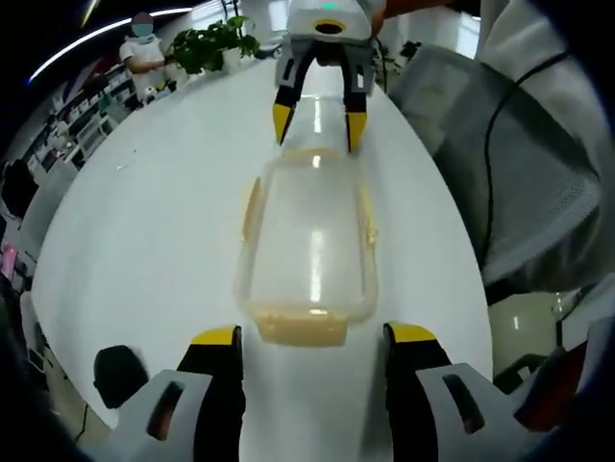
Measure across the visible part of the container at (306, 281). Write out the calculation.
Actual size ≈ 11.6 cm
Edges: (242, 247), (374, 247)
Apparent size = 374 - 242 = 132 px
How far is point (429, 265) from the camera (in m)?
0.160
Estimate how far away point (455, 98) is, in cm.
21.9
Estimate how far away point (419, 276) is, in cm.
15.5
